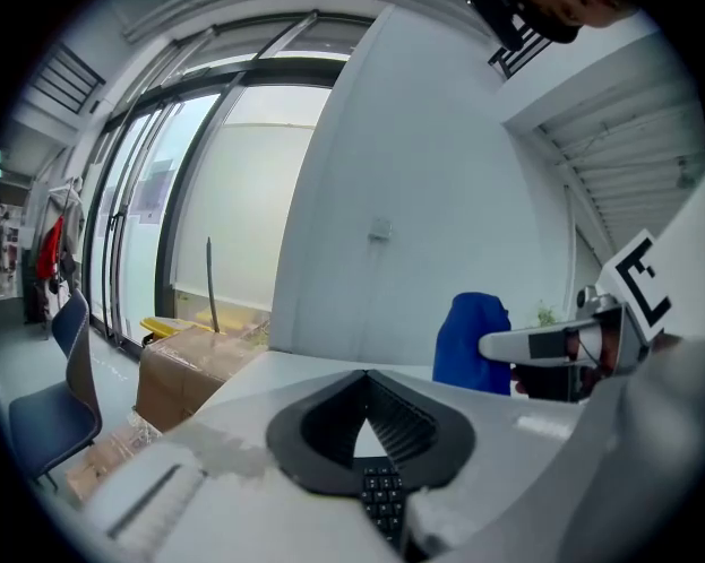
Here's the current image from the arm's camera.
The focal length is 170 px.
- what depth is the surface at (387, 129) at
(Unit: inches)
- roughly 25.2 inches
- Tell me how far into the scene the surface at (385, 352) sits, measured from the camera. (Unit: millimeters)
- roughly 696 millimeters
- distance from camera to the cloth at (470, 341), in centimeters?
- roughly 13.0 centimeters
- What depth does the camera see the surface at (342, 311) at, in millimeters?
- roughly 668 millimeters
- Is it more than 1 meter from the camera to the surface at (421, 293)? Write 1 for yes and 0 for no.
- 0
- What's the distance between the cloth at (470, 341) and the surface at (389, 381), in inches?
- roughly 3.7 inches
